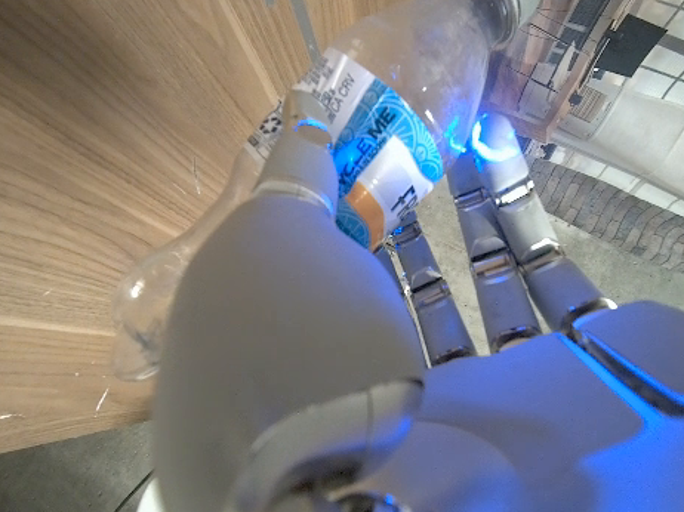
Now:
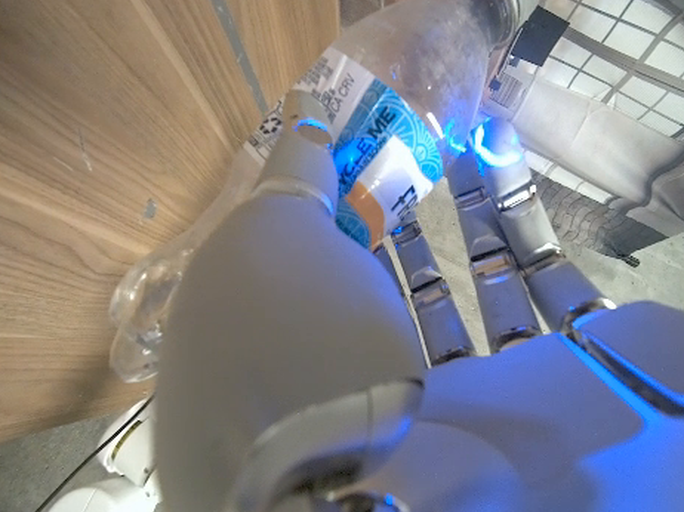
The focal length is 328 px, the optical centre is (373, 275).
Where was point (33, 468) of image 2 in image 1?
[124, 452]
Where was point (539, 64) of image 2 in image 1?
[628, 75]
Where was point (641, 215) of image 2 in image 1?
out of view
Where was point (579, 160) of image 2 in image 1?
[674, 176]
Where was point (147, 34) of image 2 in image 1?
[252, 73]
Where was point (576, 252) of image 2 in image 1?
[666, 277]
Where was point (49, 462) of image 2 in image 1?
[137, 448]
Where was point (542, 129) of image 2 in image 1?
[629, 144]
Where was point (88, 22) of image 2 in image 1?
[209, 67]
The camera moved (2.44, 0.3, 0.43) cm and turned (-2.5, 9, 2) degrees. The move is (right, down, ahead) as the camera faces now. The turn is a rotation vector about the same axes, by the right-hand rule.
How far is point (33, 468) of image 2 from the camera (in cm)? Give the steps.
In image 1: (124, 452)
Lens distortion: small, but non-square pixels can throw off triangulation
Depth by eye: about 75.4 cm
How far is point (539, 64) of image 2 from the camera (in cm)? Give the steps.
In image 1: (628, 75)
Lens distortion: small, but non-square pixels can throw off triangulation
Depth by eye: about 55.5 cm
